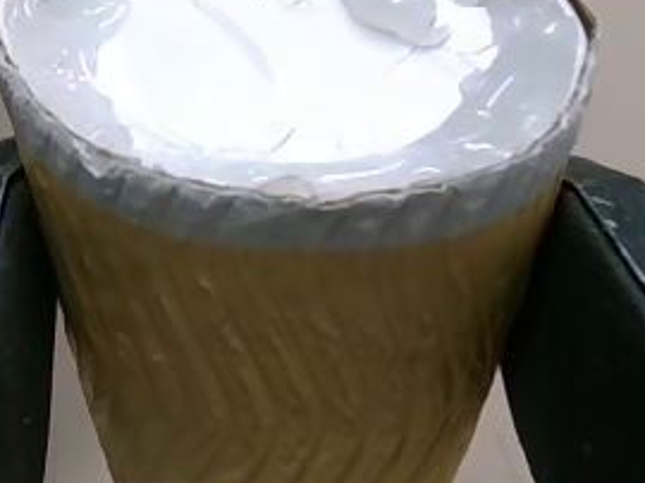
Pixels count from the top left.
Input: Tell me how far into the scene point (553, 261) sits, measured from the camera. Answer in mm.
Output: 86 millimeters
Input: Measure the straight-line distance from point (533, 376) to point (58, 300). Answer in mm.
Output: 46 millimeters
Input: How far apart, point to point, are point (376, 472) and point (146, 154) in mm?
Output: 37 millimeters
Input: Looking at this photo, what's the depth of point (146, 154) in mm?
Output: 69 millimeters
